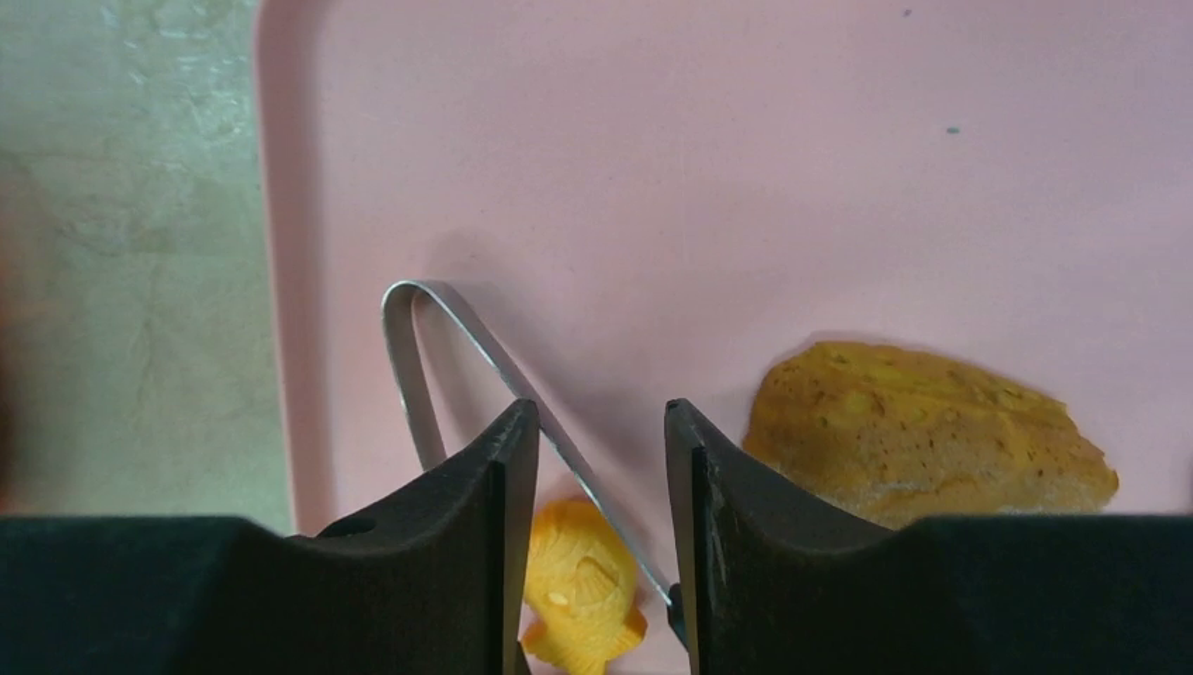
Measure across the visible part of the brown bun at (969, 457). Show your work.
Real size ≈ 9.9 cm
Opposite edges: (756, 392), (1109, 501)
Size in the image = √((1109 − 756)² + (501 − 392)²) = 369 px
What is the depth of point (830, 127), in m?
0.153
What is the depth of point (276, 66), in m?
0.159
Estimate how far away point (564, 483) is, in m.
0.178
